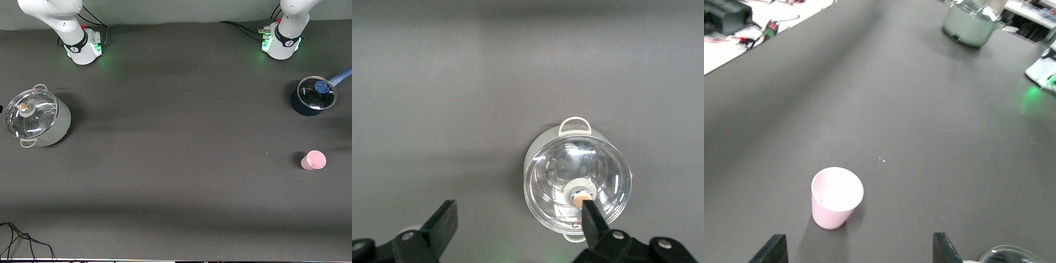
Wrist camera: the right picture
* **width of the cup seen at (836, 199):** 7.3 centimeters.
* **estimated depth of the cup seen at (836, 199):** 41.4 centimeters.
